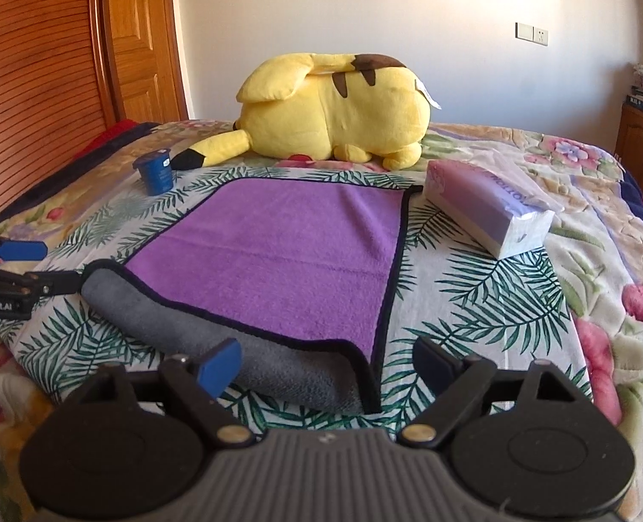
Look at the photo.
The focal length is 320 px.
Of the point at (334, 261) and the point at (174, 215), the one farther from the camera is the point at (174, 215).
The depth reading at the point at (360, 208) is 36 cm.
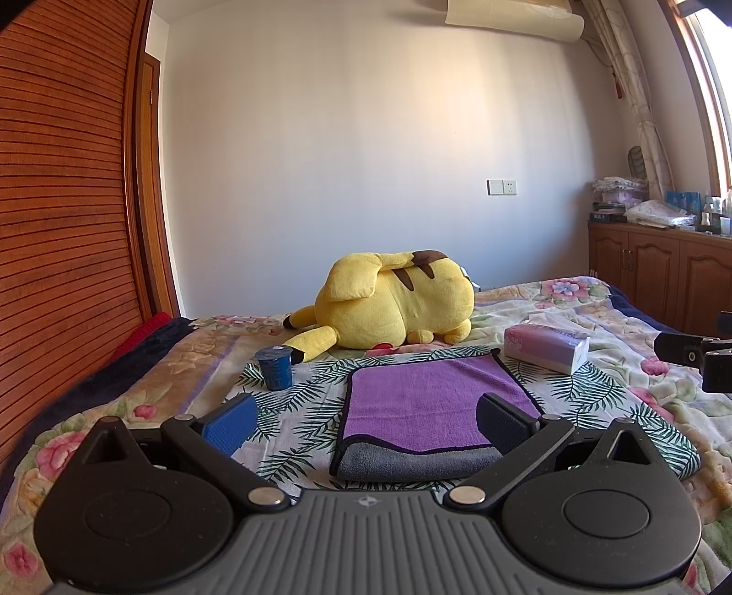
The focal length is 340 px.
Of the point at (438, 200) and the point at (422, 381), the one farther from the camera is the point at (438, 200).
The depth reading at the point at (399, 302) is 78 cm.
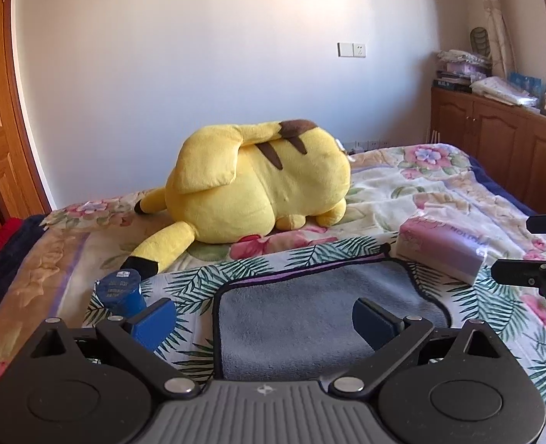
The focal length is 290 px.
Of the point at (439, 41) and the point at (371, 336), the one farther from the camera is the point at (439, 41).
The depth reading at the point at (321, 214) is 61 cm.
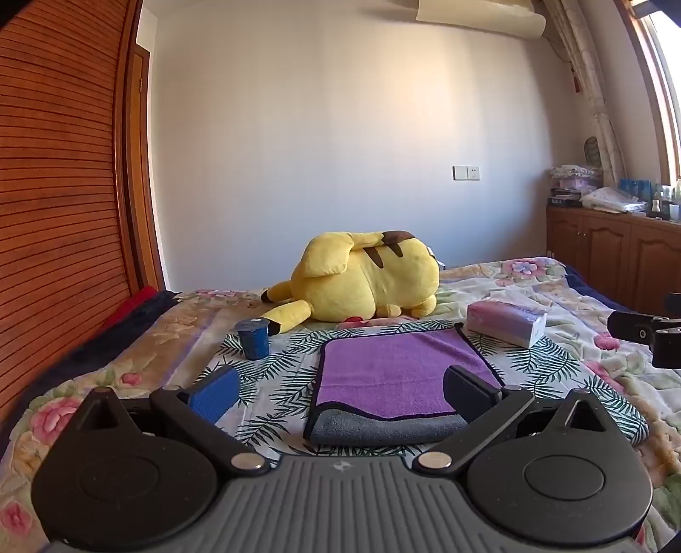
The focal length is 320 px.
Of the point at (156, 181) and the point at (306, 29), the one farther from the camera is the point at (156, 181).
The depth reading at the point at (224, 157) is 161 cm.
